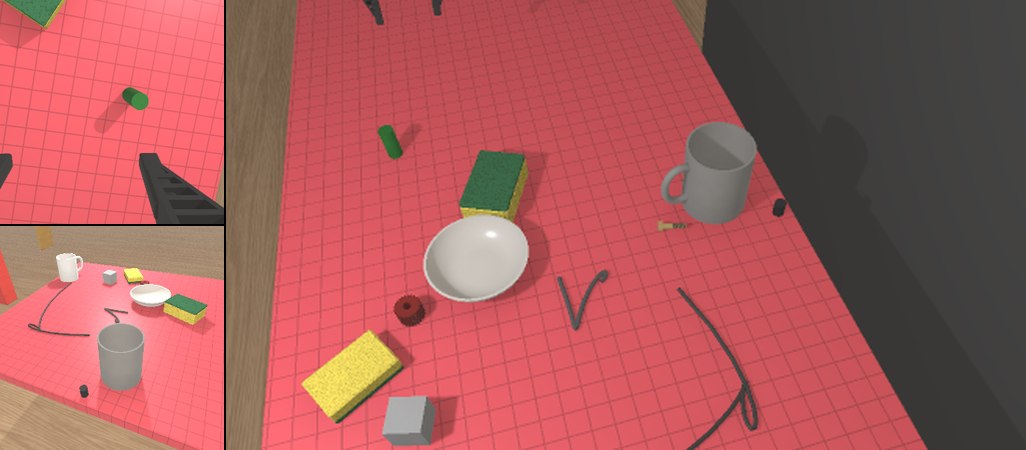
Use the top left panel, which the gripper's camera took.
From the look of it, the cylinder at <135, 98> is 28.4 cm from the camera.
The z-distance from the camera to the point at <86, 105> is 32.5 cm.
Out of the point at <170, 101> and the point at <102, 11>, closest to the camera is the point at <102, 11>.
The camera is separated from the point at <149, 28> by 31.6 cm.
The distance from the camera to the point at <176, 147> is 36.3 cm.
The estimated distance from the point at <41, 113> to the point at <102, 11> is 15.7 cm.
The depth of the point at <110, 143> is 34.3 cm.
